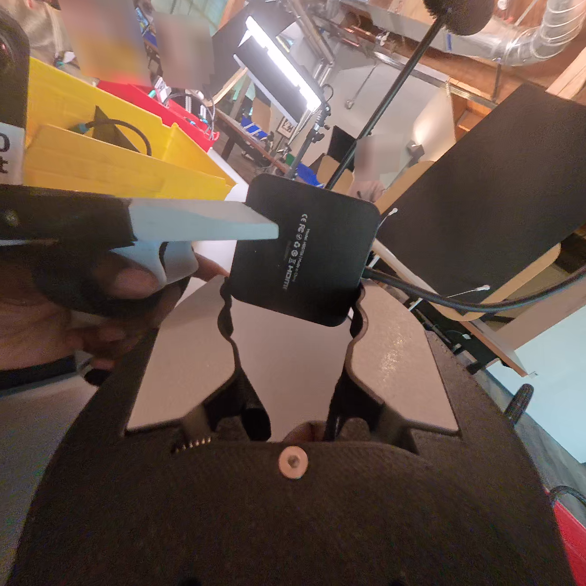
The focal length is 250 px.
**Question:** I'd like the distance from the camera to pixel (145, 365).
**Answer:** It's roughly 7.5 cm from the lens.

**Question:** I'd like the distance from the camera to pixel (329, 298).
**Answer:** It's roughly 11.8 cm from the lens.

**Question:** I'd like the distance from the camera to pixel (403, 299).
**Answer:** It's roughly 292.2 cm from the lens.

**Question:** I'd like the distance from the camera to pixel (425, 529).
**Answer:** It's roughly 4.2 cm from the lens.

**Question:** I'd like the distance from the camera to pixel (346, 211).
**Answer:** It's roughly 10.9 cm from the lens.

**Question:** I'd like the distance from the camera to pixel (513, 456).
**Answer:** It's roughly 5.5 cm from the lens.

